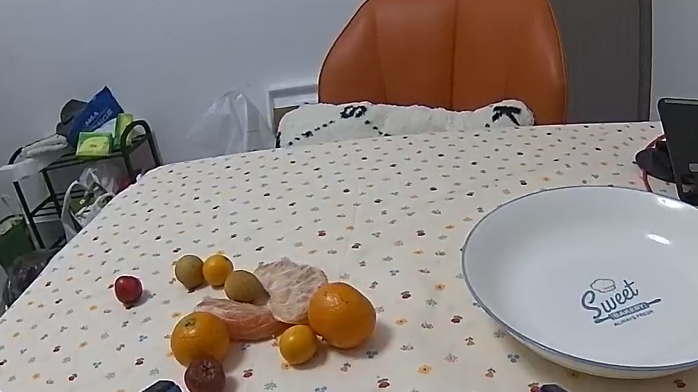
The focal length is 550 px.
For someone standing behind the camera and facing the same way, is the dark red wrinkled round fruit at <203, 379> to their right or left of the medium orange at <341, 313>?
Left
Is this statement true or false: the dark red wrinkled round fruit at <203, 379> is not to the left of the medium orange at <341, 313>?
False
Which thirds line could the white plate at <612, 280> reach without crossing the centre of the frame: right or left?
Right
